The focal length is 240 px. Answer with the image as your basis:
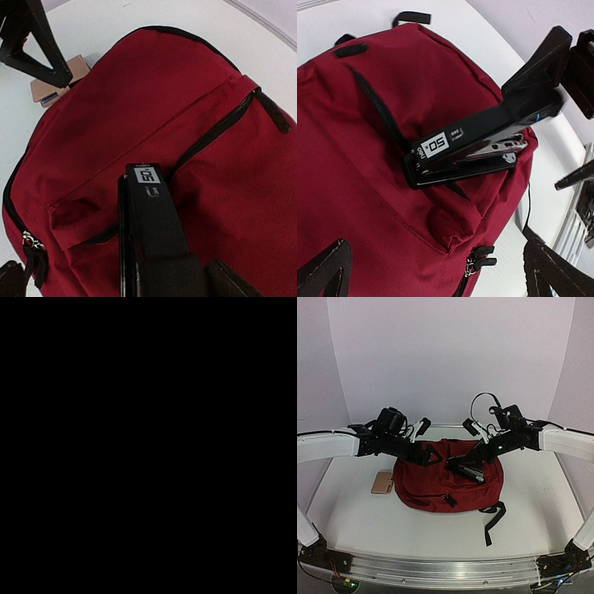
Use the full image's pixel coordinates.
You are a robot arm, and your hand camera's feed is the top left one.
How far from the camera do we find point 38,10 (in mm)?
140

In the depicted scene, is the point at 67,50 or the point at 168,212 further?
the point at 67,50

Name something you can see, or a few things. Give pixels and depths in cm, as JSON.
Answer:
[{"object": "black zipper", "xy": [210, 137], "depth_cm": 17.8}]

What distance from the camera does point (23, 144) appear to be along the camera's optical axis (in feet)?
1.123

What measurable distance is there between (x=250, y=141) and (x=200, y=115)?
0.182 ft

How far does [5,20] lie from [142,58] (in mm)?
159

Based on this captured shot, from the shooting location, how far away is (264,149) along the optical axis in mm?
177

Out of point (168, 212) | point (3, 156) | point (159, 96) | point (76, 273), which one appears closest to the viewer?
point (168, 212)

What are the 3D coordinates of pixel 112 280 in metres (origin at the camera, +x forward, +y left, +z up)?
(0.163, 0.025, -0.102)

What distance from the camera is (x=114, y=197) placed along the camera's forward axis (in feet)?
0.641

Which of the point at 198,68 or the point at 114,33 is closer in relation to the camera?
the point at 198,68

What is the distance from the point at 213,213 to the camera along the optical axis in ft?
0.556

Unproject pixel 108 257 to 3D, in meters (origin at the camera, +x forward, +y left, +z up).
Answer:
(0.172, 0.029, -0.085)

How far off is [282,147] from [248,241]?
7.9 centimetres

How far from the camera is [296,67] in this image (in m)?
0.358

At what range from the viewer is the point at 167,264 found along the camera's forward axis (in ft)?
0.292

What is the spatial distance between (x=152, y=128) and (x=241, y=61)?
25.6 centimetres

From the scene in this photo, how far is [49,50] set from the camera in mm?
153
